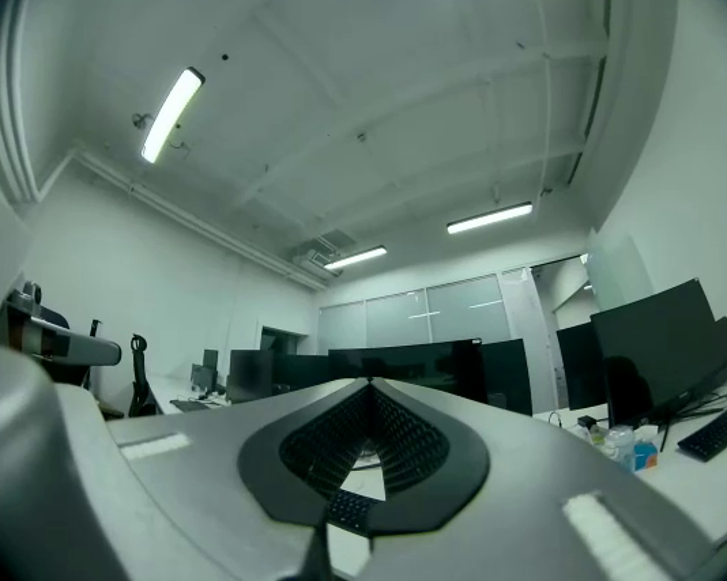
The spot at (343, 298) has a depth from the camera of 4.14 meters.
Seen from the camera, the spot at (301, 301) lies at a depth of 4.28 meters.
Going straight from the spot at (315, 331) to the spot at (343, 298) covers 0.96 meters.
The spot at (501, 248) lies at roughly 2.79 meters from the camera.
